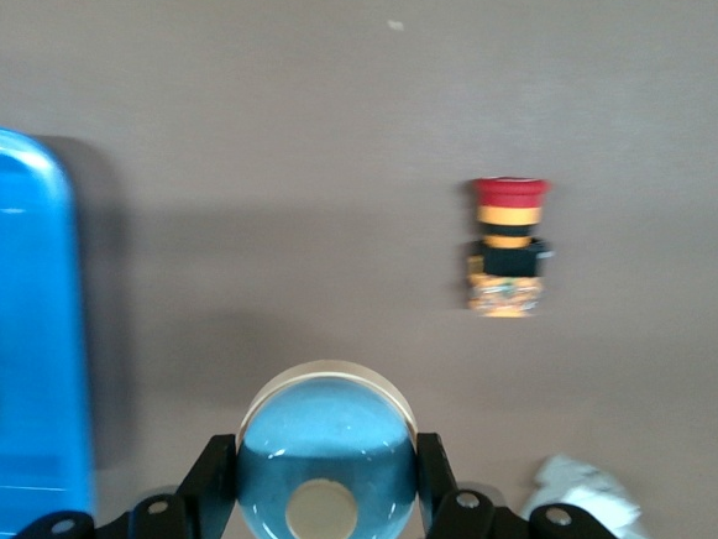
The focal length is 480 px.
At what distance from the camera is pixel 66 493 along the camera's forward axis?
0.318 metres

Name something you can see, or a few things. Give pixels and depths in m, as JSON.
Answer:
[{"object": "bell", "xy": [325, 477], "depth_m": 0.131}]

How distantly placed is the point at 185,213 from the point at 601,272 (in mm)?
257

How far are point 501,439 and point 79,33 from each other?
0.358 m

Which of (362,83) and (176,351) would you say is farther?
(176,351)

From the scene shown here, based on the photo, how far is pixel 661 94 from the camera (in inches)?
10.79

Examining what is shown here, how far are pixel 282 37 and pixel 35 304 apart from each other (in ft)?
0.745

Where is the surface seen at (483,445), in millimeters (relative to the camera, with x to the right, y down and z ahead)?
(83, 118, 316)

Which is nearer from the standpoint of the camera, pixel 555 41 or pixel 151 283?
pixel 555 41

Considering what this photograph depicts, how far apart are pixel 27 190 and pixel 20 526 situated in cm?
21.7

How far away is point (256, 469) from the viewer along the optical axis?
13.7 cm

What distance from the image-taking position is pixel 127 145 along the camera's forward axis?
285mm

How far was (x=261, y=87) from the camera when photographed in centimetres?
27.8

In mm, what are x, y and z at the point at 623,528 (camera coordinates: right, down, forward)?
(163, 160, 290)

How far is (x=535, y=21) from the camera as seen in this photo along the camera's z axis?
0.268 m

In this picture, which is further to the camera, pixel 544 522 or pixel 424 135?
pixel 424 135

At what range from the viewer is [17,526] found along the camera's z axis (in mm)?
304

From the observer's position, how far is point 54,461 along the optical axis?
1.056 ft
